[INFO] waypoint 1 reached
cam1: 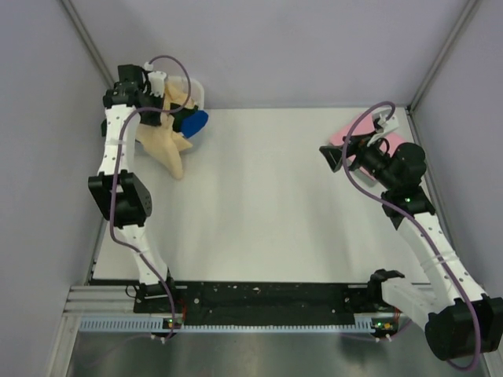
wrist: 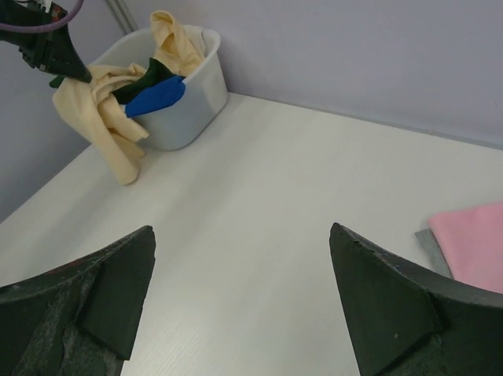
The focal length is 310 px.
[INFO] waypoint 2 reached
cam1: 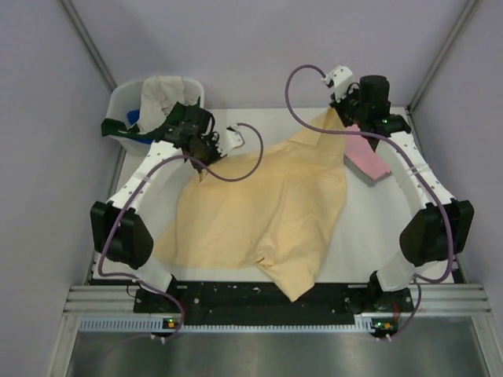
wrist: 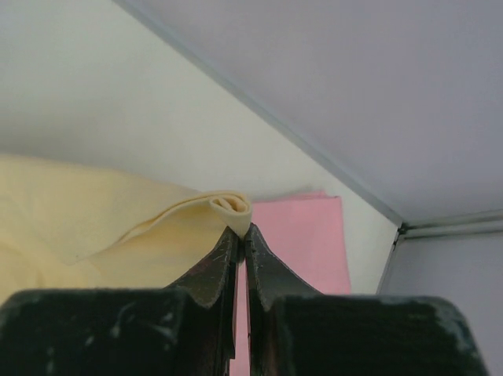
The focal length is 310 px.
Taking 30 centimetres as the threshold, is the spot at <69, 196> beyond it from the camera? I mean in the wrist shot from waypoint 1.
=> yes
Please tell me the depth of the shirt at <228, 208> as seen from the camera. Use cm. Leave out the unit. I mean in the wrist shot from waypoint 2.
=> 14.2
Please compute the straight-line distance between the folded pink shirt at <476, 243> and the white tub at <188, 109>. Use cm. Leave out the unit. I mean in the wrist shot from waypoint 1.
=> 52.5
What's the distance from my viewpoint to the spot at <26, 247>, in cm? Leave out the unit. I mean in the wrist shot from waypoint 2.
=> 27.8
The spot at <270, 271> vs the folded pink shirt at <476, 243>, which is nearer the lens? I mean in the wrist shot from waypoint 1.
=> folded pink shirt at <476, 243>
